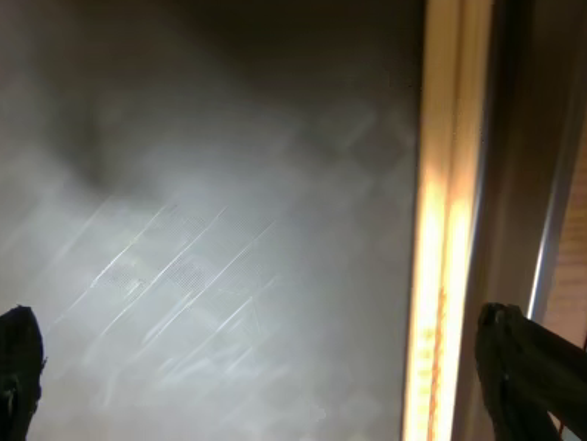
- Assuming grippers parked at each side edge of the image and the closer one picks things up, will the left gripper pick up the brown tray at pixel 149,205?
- Yes
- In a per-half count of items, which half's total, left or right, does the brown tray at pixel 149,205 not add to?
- Right
